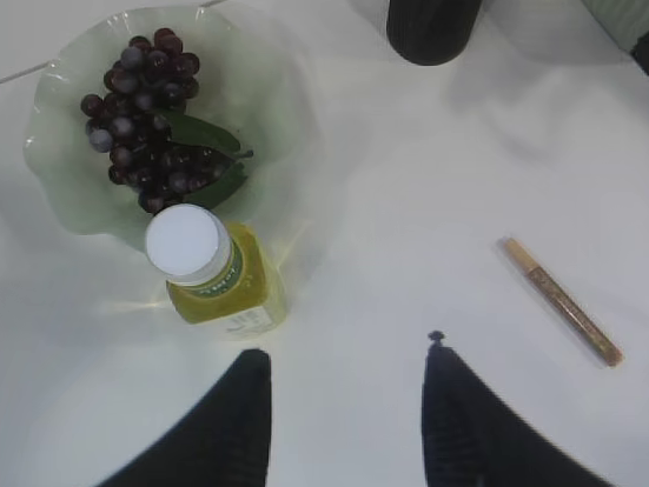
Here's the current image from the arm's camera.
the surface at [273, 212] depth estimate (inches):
20.2
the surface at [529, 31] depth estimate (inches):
21.7
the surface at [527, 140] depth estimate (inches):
20.6
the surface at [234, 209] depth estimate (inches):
18.7
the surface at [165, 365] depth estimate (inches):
18.9
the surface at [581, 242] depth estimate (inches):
19.5
